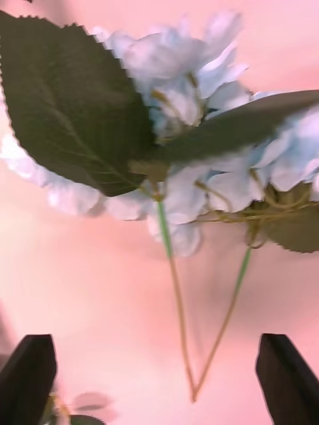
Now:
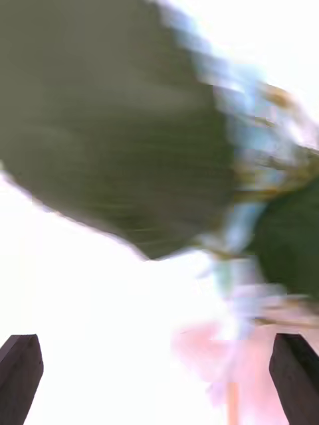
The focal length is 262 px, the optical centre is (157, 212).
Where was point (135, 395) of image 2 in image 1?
[86, 268]
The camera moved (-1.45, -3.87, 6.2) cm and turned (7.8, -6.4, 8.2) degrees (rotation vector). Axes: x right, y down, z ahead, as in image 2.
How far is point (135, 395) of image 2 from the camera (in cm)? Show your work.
Same point in image 1: (86, 268)
Lens distortion: small
With the camera's turn undone = (86, 268) rotated by (-7.8, 6.4, -8.2) degrees = (126, 313)
Parallax in y = 313 - 395 = -82 px
Pixels from centre = 313 - 212 = 101 px
Depth = (focal length * move down - pixels from centre * move ahead) / parallax = (262 * (-3.87) - 101 * 6.2) / (-82) = (-1013.94 - 626.2) / (-82) = -1640.14 / (-82) = 20.0 cm
